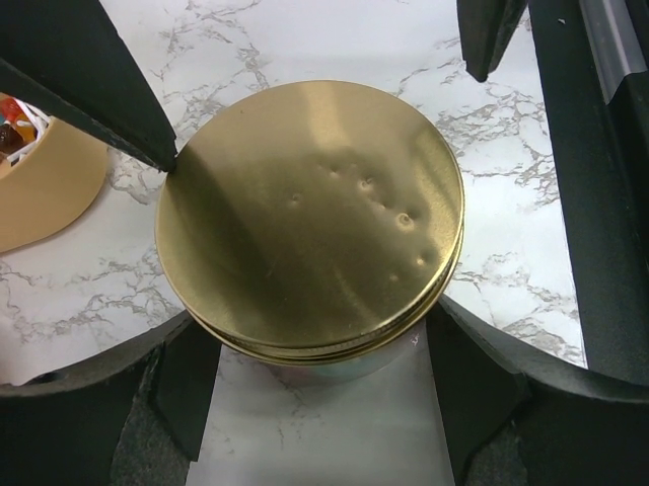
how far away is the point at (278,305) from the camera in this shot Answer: 9.0 centimetres
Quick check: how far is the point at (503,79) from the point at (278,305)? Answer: 18.1 centimetres
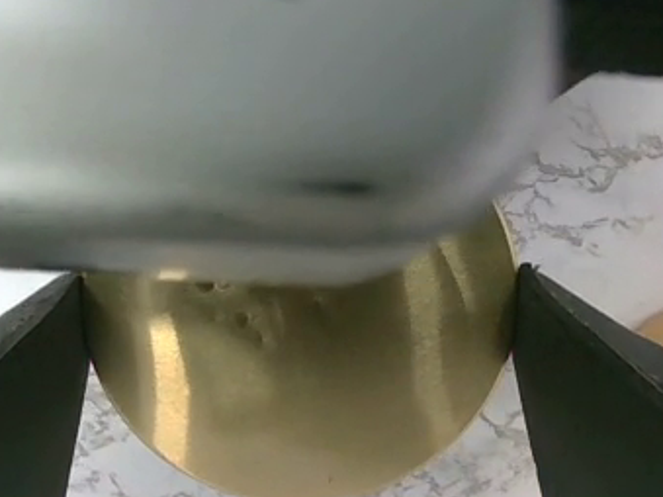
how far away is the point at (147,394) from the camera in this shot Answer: 14.5 centimetres
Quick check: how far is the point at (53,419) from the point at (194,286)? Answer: 3.3 centimetres
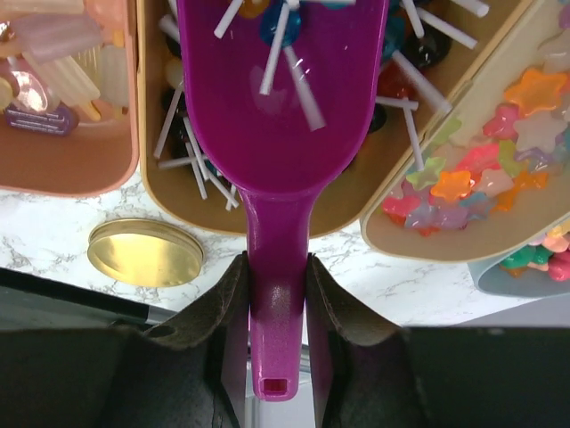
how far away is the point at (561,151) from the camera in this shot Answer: 16.6 centimetres
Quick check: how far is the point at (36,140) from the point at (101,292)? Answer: 20.9 centimetres
